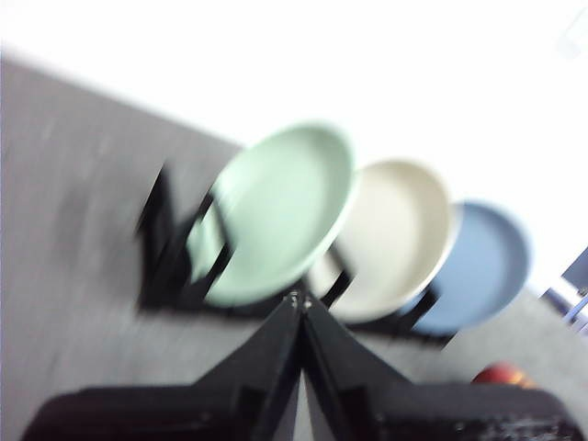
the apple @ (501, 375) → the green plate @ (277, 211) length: 29.5 centimeters
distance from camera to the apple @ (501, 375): 44.5 centimeters
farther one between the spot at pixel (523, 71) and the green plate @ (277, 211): The spot at pixel (523, 71)
